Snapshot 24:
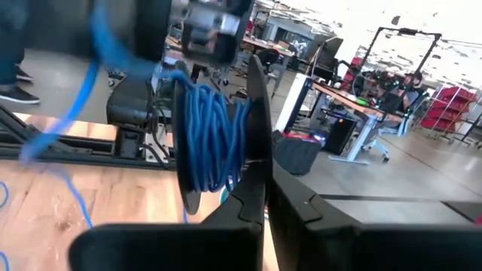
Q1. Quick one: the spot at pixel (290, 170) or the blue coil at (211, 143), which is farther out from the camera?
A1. The spot at pixel (290, 170), I'd say.

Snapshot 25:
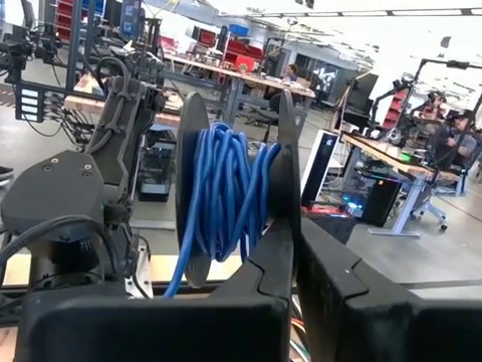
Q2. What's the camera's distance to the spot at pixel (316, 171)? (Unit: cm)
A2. Approximately 241 cm.

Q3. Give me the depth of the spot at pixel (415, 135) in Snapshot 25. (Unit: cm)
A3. About 327 cm from the camera.

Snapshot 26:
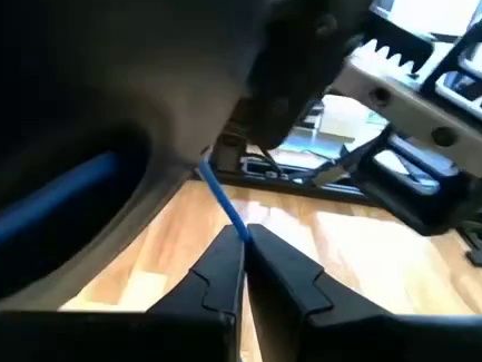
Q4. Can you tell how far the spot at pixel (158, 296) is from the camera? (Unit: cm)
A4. That's 37 cm.

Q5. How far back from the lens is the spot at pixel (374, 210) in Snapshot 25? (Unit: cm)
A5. 315 cm or so.

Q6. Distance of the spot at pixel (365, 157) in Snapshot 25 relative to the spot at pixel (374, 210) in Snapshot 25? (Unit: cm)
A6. It's about 67 cm.

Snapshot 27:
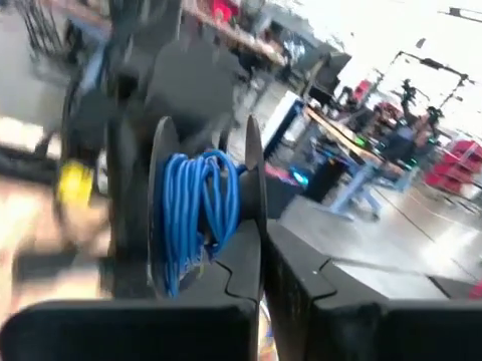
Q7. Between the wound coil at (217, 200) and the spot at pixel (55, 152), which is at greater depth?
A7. The spot at pixel (55, 152), it's more distant.

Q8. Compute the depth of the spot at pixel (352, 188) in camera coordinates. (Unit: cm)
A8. Somewhere near 330 cm.

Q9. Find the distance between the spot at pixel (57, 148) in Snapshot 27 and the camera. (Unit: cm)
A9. The spot at pixel (57, 148) in Snapshot 27 sits about 57 cm away.

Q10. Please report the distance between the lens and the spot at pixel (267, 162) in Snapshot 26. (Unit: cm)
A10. Depth: 62 cm.

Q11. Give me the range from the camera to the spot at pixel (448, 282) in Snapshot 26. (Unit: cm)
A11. Roughly 46 cm.

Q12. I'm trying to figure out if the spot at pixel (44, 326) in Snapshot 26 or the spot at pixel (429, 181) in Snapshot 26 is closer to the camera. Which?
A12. Closer: the spot at pixel (44, 326) in Snapshot 26

